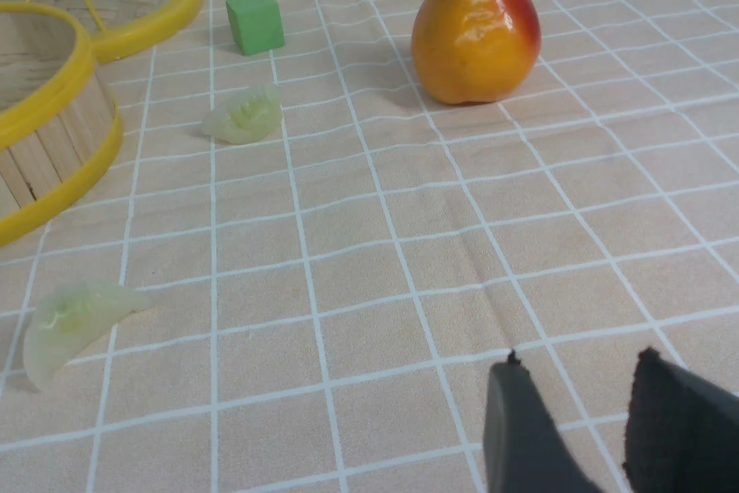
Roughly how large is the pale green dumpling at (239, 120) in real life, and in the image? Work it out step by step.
Real size ≈ 5.3 cm
Opposite edges: (210, 135), (280, 100)
Size in pixels = √((280 - 210)² + (135 - 100)²) = 78 px
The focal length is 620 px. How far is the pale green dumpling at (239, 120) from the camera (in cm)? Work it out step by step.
Distance = focal length × real size / size in pixels = 620 × 5.3 / 78 = 42.1 cm
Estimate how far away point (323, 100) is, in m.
0.439
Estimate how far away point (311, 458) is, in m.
0.241
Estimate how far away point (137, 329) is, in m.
0.300
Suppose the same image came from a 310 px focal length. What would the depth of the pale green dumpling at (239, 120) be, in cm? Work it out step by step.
Distance = focal length × real size / size in pixels = 310 × 5.3 / 78 = 21.1 cm
